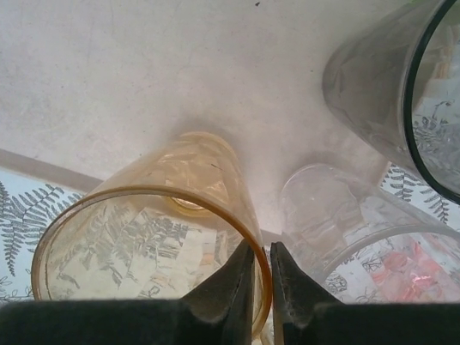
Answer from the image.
### Which way should the tall grey tumbler located at (438, 94) slide to reach the nearer side edge of the photo, left or right?
Right

### If I put my fingers on the left side of the tall amber tumbler located at (153, 233), from the camera's view, are they between the tall amber tumbler located at (153, 233) and the tall grey tumbler located at (438, 94)?
No

### If someone crossed the tall amber tumbler located at (153, 233) over to the gripper's opposite side, would it move right or left as seen by the camera?
Right

### Which way should the gripper drift, right or left, to steer clear of the tray located at (119, 69)?
Right

### To set a sponge in the opposite half of the image from the part of the tray located at (119, 69), should the robot put it in the left or right half?
Right

